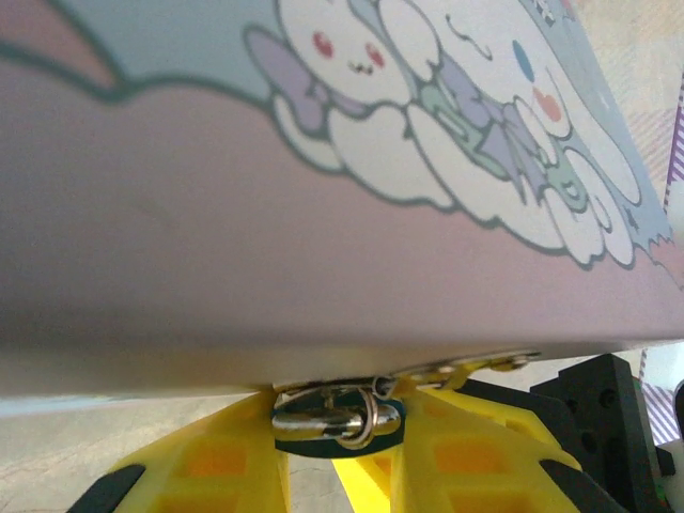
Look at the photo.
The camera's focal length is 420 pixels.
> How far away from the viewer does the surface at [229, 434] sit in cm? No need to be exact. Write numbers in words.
seven centimetres
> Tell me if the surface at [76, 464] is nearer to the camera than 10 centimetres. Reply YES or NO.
NO
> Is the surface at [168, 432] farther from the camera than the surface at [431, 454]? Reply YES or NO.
YES
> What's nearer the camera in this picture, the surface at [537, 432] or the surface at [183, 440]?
the surface at [183, 440]
